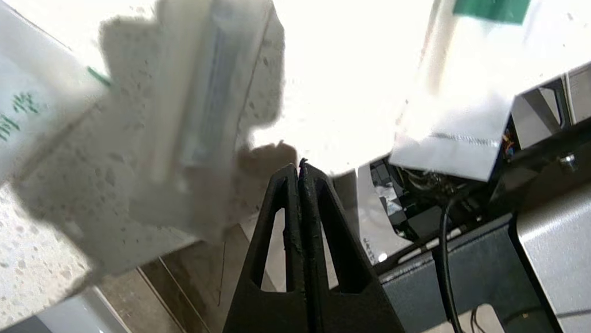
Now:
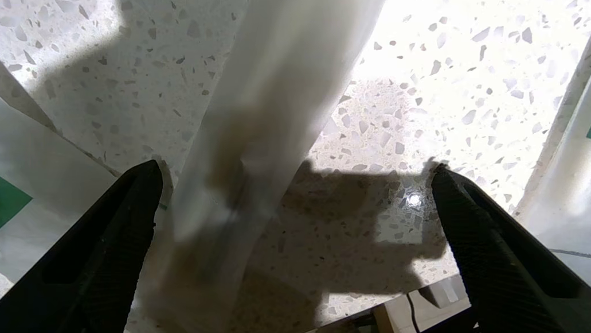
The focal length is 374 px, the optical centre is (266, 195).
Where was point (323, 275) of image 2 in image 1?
[234, 162]
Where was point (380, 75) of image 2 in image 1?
out of view
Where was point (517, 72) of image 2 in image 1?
out of view
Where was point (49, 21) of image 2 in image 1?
out of view
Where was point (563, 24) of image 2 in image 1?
out of view
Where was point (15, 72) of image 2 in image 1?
out of view
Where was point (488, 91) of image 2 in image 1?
out of view
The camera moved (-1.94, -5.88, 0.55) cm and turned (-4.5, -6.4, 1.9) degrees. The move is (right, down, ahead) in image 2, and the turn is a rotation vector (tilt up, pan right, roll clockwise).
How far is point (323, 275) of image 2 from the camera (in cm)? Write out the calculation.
Same point in image 1: (234, 162)
Lens distortion: small
Without the rotation = (234, 162) rotated by (4.5, 6.4, -1.9) degrees = (274, 133)
Disparity in y = 133 − 275 = -142 px
Pixels from centre = 133 − 195 = -62 px
Depth = (focal length × move down − pixels from centre × move ahead) / disparity = (374 × (-5.88) − (-62) × 0.55) / (-142) = (-2199.12 − (-34.1)) / (-142) = -2165.02 / (-142) = 15.2 cm
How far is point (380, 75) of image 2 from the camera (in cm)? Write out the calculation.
Same point in image 1: out of view, so can't triangulate
Estimated depth ≈ 11.6 cm
